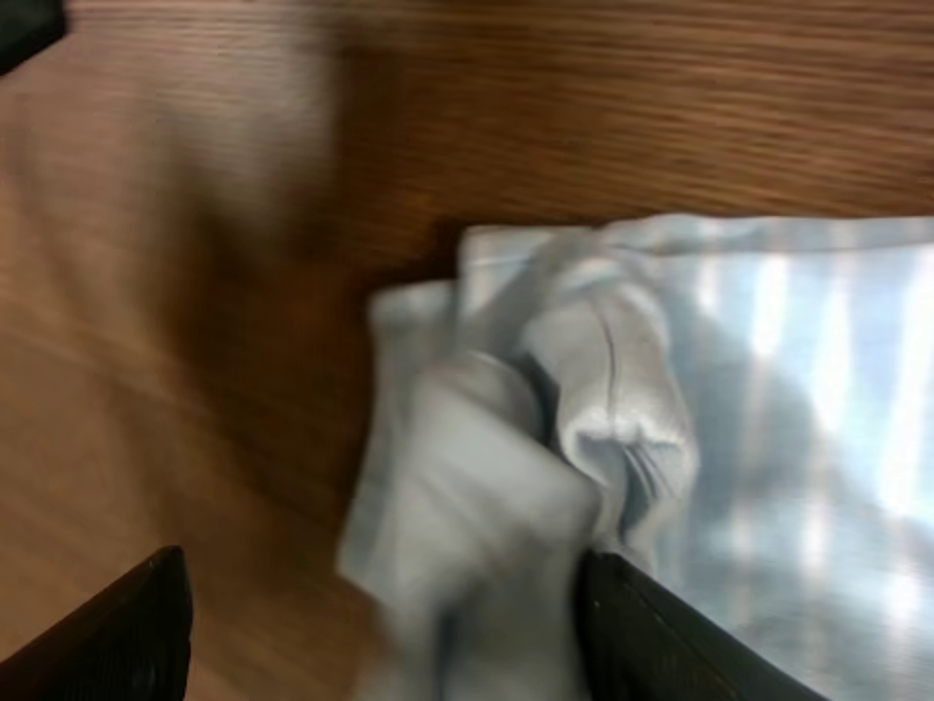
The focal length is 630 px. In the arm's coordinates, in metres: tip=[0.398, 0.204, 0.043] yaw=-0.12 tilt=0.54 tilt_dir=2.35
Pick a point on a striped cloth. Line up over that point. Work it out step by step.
Striped cloth: at (843, 542)
Spot straight below the gripper: (428, 550)
Error right in the picture ~ 0.064 m
Error up in the picture ~ -0.001 m
Picture right, in the arm's axes = (cos(yaw), sin(yaw)) = (cos(-0.12), sin(-0.12)) = (0.993, -0.120)
Picture up, in the arm's axes = (-sin(yaw), cos(yaw)) = (0.120, 0.993)
Move = error right * picture right + error up * picture up = 0.064 * (0.993, -0.120) + (-0.001) * (0.120, 0.993) = (0.063, -0.009) m
New position = tip + move = (0.398, 0.204) + (0.063, -0.009) = (0.461, 0.195) m
Distance to move = sqrt(0.063**2 + (-0.009)**2) = 0.064 m
Lined up before the move (within 0.02 m)? 0.064 >= 0.02, so no
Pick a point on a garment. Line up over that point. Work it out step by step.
Garment: at (783, 351)
Spot straight below the gripper: (428, 550)
Error right in the picture ~ 0.052 m
Error up in the picture ~ 0.033 m
Picture right, in the arm's axes = (cos(yaw), sin(yaw)) = (cos(-0.12), sin(-0.12)) = (0.993, -0.120)
Picture up, in the arm's axes = (-sin(yaw), cos(yaw)) = (0.120, 0.993)
Move = error right * picture right + error up * picture up = 0.052 * (0.993, -0.120) + 0.033 * (0.120, 0.993) = (0.056, 0.027) m
New position = tip + move = (0.398, 0.204) + (0.056, 0.027) = (0.454, 0.231) m
Distance to move = sqrt(0.056**2 + 0.027**2) = 0.062 m
Lined up before the move (within 0.02 m)? 0.062 >= 0.02, so no
